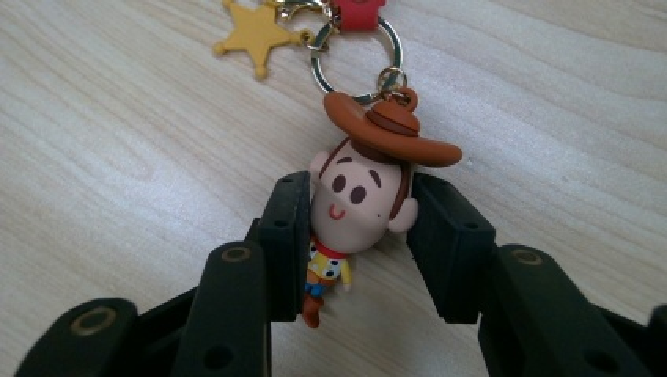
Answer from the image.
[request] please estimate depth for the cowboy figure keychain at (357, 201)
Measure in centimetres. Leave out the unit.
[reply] 8.6
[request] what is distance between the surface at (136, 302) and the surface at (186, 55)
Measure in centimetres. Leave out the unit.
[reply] 8.7
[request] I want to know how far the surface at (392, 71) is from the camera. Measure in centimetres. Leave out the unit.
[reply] 11.4
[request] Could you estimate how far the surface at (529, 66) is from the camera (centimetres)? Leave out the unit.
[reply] 11.4
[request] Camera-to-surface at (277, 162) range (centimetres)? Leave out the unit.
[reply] 11.6
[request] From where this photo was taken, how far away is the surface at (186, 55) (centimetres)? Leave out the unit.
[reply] 11.6
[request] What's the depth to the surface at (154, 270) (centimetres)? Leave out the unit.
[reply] 11.8
